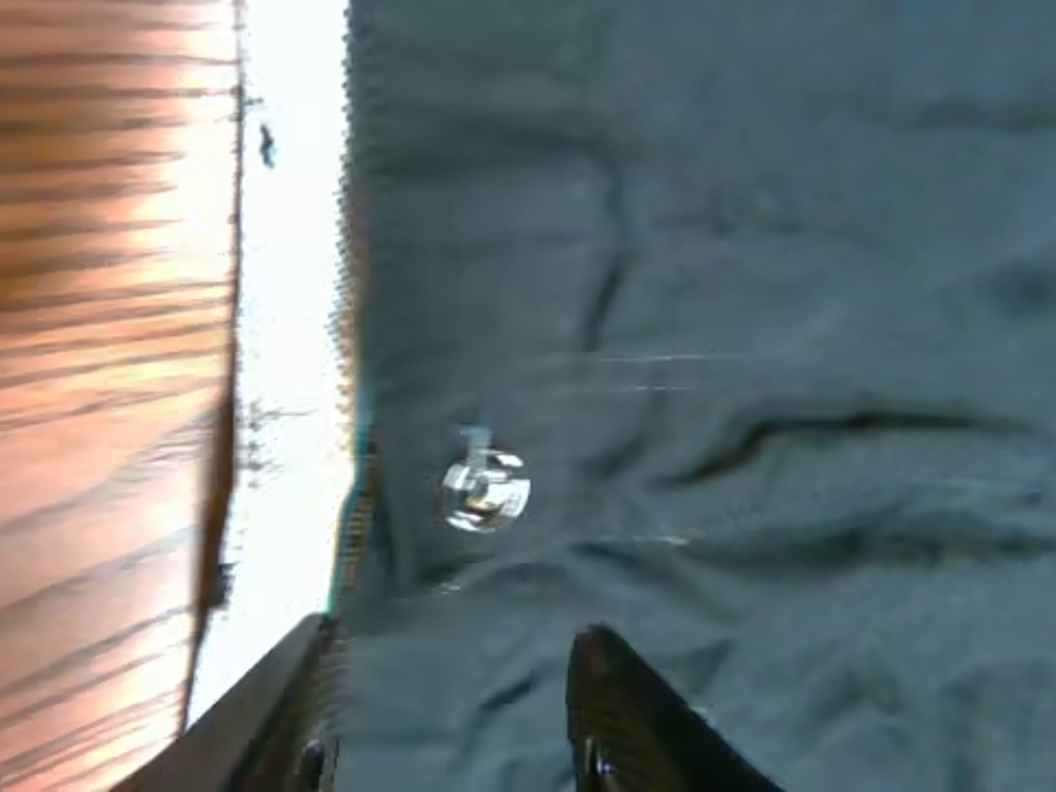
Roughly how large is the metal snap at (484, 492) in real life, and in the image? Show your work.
Physical size ≈ 1.8 cm
Opposite edges: (470, 531), (499, 452)
Size in the image = √((499 - 470)² + (531 - 452)²) = 84 px
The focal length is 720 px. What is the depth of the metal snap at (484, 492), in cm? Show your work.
Distance from the camera = focal length · physical size / size in the image = 720 · 1.8 / 84 = 15.4 cm
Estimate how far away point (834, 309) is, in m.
0.178
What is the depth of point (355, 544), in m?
0.144
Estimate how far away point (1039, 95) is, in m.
0.176
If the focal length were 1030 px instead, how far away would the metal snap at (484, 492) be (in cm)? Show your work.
Distance from the camera = focal length · physical size / size in the image = 1030 · 1.8 / 84 = 22.1 cm
